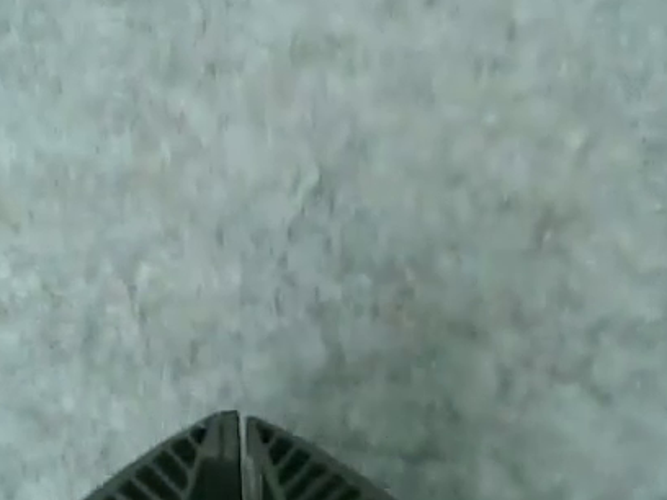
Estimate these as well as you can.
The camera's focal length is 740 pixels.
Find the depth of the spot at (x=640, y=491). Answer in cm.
18.7 cm

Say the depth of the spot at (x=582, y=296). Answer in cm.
21.1 cm

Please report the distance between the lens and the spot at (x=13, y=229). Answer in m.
0.200 m

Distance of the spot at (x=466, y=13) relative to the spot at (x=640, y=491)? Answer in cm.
15.9 cm

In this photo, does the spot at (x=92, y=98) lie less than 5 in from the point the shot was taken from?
No

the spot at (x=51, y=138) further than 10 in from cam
No

